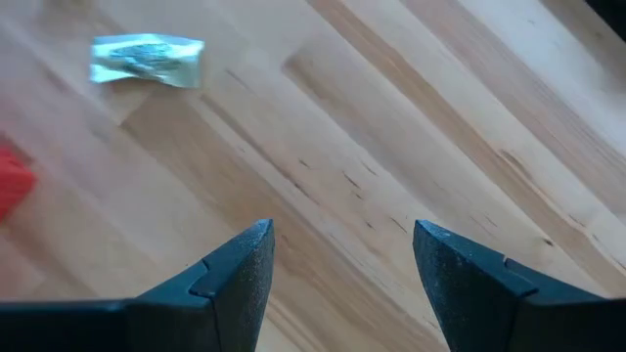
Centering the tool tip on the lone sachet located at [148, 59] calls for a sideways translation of 4 in left.
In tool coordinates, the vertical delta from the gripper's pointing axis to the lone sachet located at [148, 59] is 2 in up.
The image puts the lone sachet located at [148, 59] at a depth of 7 in.
